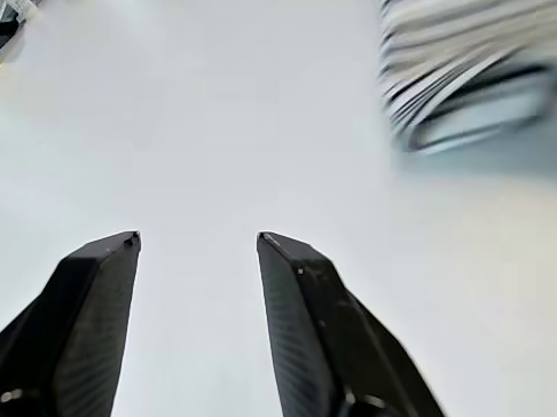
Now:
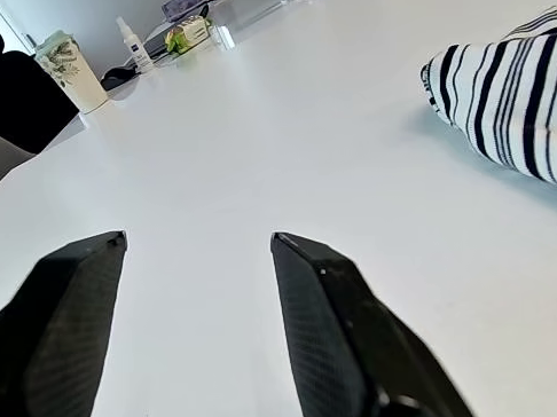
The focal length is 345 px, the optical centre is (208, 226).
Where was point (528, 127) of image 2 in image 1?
moved
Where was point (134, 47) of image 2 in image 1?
out of view
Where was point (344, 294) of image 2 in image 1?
on the gripper
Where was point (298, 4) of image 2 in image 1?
out of view
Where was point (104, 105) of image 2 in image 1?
out of view
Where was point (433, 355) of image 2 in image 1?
on the gripper
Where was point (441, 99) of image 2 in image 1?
moved
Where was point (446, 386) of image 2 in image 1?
on the gripper
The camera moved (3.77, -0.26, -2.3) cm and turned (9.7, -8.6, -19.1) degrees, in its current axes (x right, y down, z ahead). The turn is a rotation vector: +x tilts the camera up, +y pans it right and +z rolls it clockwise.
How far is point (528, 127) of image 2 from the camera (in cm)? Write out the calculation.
Match in image 1: it moved, so can't triangulate
Depth by eye ≈ 13.1 cm
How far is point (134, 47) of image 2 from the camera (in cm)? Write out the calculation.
Match in image 1: out of view, so can't triangulate
Depth by eye ≈ 77.7 cm
